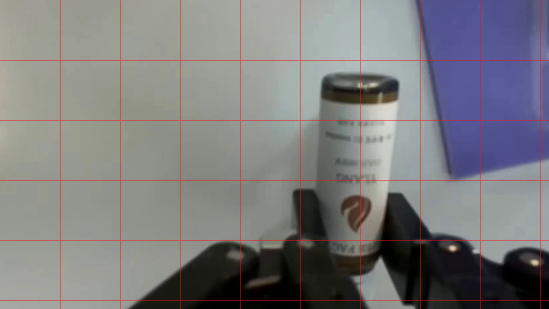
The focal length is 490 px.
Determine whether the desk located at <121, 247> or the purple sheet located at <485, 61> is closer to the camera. The purple sheet.
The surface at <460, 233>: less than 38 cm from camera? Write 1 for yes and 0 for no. 1
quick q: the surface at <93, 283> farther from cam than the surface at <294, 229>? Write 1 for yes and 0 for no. 1
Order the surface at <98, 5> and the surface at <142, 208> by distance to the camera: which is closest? The surface at <98, 5>.
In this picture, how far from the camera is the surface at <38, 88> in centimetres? About 19.8 cm.
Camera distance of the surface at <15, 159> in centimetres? About 21.1 cm.
